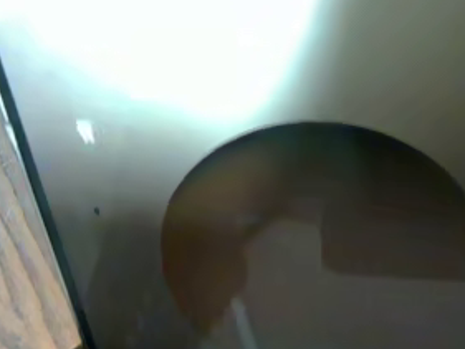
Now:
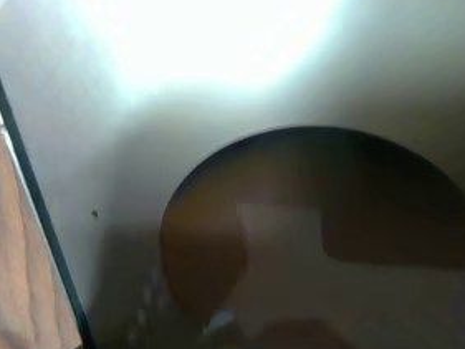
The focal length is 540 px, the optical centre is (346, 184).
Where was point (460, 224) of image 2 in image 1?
moved
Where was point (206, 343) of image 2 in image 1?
moved
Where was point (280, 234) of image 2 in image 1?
moved
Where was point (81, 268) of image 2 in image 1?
moved
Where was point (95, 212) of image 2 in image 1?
moved
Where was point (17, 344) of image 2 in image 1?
out of view
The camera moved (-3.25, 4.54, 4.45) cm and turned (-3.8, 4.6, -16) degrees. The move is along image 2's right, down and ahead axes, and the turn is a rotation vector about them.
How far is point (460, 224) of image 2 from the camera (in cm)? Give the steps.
In image 1: it moved, so can't triangulate
Depth by eye: about 7.7 cm
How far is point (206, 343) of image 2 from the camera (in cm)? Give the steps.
In image 1: it moved, so can't triangulate
Depth by eye: about 8.3 cm
